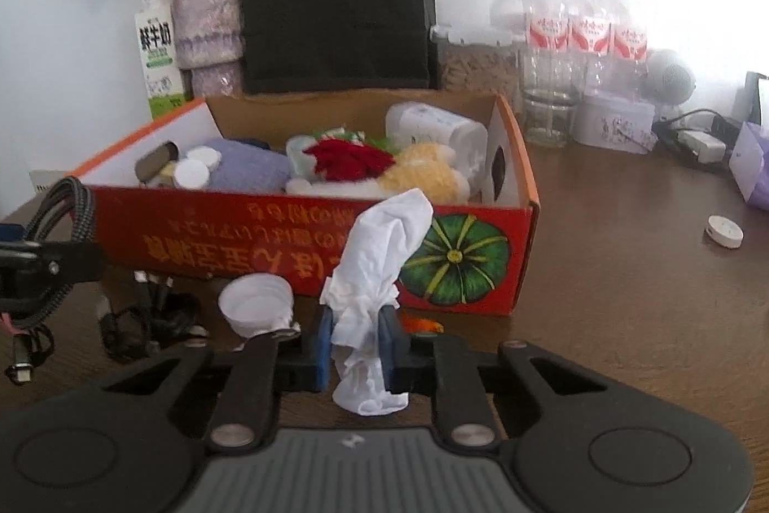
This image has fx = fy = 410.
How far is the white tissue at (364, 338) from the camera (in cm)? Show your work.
True span ≈ 8.1 cm
Endpoints: (355, 413), (383, 200)
Apparent span = √((383 - 355)² + (413 - 200)²) = 215 px
Distance from the camera = focal length · true span / apparent span = 410 · 8.1 / 215 = 15.4 cm
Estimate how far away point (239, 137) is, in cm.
45.7
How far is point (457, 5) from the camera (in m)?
0.526
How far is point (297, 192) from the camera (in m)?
0.264
